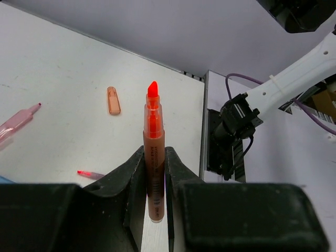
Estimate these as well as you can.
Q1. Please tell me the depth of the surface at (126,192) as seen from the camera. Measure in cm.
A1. About 7.0 centimetres.

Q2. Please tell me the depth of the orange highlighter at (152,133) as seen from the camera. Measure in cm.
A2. About 10.1 centimetres.

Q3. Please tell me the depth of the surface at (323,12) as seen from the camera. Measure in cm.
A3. About 19.6 centimetres.

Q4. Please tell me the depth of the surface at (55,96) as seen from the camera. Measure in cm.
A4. About 47.0 centimetres.

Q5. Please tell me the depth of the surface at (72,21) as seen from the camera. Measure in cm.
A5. About 65.2 centimetres.

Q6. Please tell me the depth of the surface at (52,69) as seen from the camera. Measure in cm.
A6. About 50.9 centimetres.

